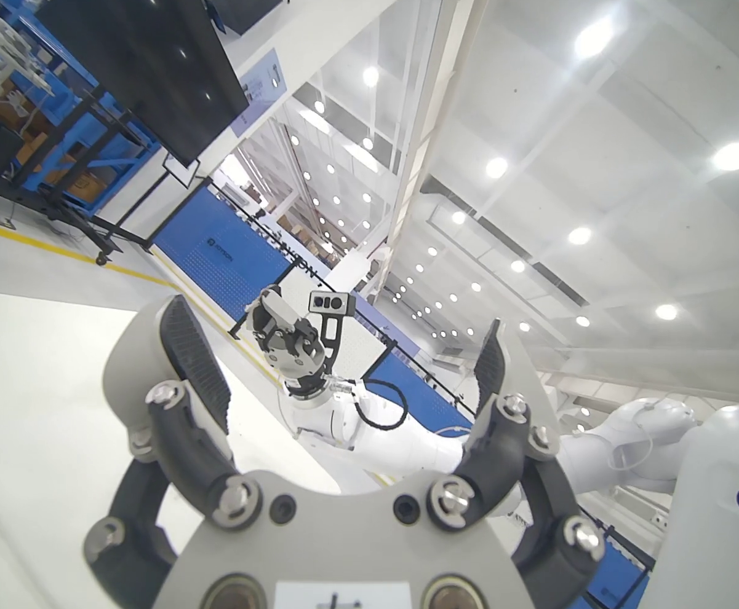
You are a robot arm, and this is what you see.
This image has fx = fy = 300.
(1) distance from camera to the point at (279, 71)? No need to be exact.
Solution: Roughly 3.2 m
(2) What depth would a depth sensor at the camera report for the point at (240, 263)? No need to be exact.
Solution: Roughly 3.3 m
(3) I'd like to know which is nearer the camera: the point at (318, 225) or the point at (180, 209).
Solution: The point at (180, 209)
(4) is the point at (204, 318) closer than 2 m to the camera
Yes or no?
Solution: No
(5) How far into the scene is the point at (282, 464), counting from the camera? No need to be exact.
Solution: Roughly 0.6 m
